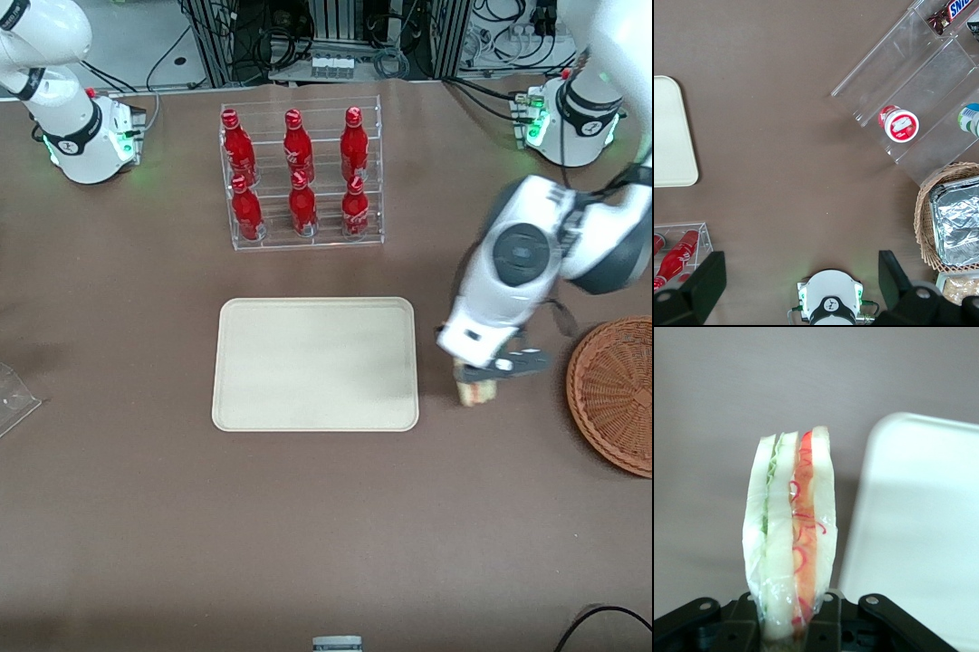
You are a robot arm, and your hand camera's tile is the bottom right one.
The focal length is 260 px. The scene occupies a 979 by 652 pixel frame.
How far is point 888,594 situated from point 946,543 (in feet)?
0.290

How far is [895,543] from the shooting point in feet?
0.972

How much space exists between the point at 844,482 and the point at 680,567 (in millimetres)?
222

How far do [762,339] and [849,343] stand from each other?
85 millimetres

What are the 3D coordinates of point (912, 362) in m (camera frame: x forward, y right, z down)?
(0.258, 0.093, -0.124)

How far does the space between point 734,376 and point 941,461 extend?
22.8 cm

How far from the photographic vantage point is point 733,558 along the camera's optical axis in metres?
0.308

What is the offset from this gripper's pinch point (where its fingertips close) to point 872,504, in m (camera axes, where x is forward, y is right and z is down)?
(0.124, 0.077, -0.038)

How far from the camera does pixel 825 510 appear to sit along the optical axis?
14.1cm

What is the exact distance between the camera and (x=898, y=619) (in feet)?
0.332

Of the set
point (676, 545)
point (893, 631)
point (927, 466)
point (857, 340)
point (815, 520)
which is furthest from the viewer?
point (676, 545)

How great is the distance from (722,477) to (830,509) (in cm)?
18.4

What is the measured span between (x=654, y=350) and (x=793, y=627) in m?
0.292

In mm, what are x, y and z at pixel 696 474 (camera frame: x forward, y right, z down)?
(286, -133, -17)

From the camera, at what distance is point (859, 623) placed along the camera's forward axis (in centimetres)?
10.7

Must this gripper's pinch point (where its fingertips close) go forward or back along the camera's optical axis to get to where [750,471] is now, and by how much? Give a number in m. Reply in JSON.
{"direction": "forward", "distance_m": 0.123}

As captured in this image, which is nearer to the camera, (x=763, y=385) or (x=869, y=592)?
(x=763, y=385)

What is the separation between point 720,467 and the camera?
0.285 metres

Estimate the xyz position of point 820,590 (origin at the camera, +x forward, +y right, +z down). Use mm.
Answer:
(121, 2, 47)

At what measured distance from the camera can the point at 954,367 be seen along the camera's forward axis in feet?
0.847

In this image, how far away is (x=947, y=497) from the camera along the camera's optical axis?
28.4 centimetres

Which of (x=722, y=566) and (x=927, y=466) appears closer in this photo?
(x=927, y=466)

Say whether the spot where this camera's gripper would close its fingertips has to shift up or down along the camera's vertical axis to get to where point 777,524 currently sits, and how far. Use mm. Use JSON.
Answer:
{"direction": "up", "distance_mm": 36}

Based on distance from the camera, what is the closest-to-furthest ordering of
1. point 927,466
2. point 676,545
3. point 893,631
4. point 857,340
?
1. point 893,631
2. point 857,340
3. point 927,466
4. point 676,545

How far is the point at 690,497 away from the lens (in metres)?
0.292

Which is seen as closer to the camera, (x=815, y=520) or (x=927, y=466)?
(x=815, y=520)

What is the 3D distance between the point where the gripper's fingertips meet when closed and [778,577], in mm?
45
